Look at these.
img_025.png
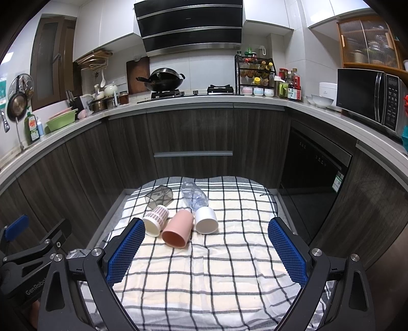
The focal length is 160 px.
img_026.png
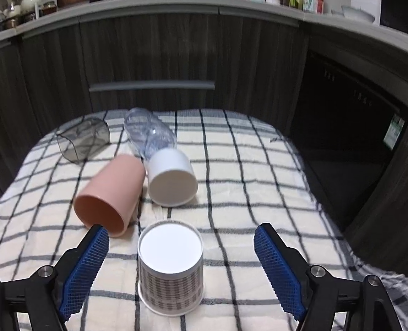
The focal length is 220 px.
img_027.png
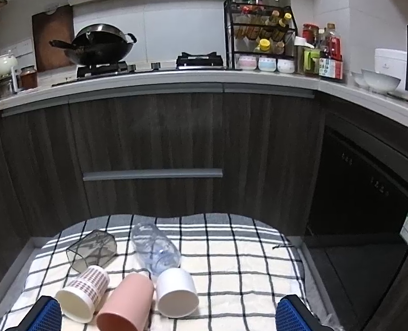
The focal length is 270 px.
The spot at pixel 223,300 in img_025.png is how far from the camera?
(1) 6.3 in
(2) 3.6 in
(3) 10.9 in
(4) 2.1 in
3
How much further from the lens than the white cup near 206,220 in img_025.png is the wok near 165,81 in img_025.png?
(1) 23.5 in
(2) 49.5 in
1
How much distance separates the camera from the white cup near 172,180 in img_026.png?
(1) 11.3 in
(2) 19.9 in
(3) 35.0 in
1
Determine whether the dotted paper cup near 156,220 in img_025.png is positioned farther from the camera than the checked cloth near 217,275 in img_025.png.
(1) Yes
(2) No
1
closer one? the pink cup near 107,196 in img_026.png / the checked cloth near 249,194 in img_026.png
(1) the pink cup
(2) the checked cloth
1
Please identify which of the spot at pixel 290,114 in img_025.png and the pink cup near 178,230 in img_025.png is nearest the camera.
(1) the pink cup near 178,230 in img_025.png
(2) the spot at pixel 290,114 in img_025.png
1
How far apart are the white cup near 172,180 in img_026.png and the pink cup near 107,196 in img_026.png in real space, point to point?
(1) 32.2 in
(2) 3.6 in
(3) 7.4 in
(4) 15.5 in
2
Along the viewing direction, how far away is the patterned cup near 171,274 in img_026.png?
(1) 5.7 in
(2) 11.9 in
1
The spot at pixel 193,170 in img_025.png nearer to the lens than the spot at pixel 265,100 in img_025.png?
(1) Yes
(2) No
2
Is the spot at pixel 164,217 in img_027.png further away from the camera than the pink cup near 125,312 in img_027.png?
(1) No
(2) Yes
2
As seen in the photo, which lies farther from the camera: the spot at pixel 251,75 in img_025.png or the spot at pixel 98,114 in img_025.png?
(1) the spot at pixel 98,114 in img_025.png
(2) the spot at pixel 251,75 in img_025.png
2
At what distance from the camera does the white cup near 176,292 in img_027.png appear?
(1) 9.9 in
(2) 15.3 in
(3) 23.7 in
2
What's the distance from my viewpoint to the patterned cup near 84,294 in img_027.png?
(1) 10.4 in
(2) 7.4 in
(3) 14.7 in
3
